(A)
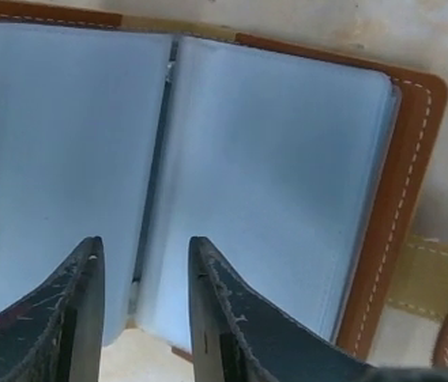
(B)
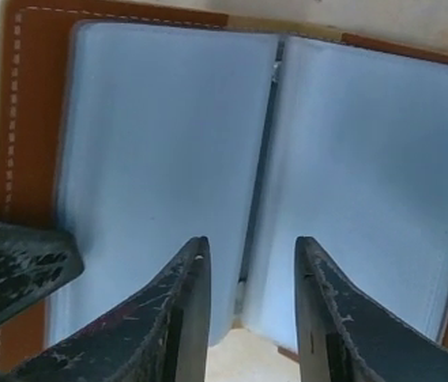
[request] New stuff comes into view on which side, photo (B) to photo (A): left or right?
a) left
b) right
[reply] b)
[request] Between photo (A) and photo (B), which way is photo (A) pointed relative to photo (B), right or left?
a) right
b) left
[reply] a)
